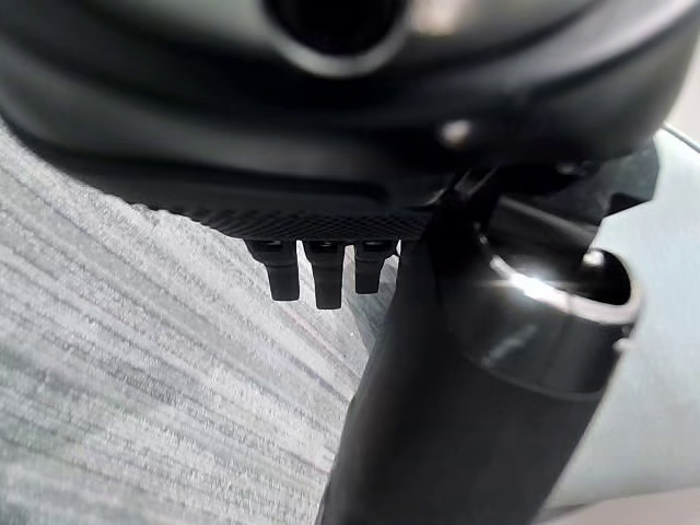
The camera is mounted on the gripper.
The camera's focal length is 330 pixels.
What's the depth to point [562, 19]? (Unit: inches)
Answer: 1.7 inches.
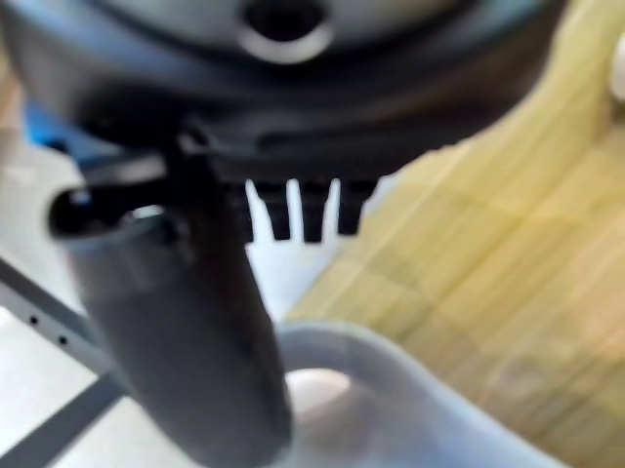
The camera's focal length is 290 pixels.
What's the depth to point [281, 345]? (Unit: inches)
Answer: 6.6 inches.
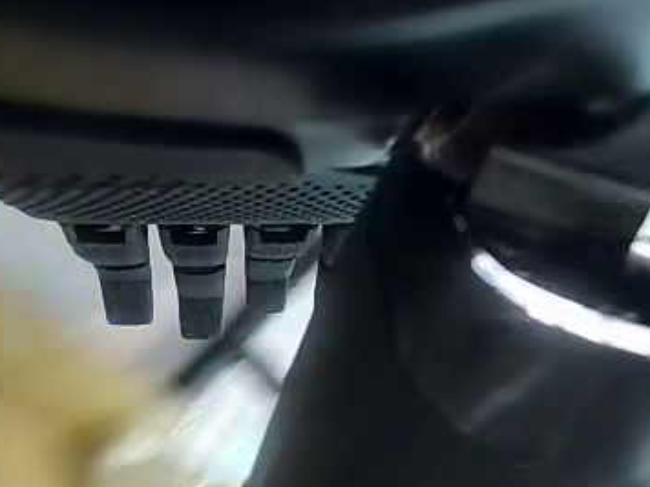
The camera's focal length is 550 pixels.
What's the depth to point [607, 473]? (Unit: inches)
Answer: 2.3 inches.
